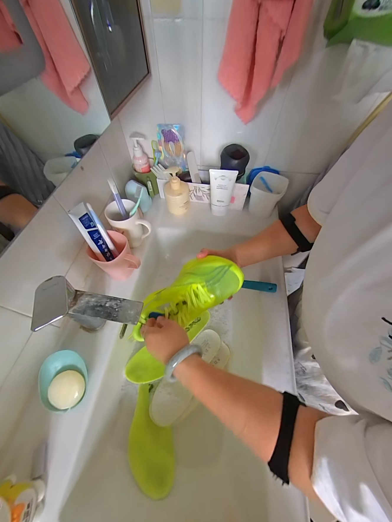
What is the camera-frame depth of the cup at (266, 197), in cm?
58.8
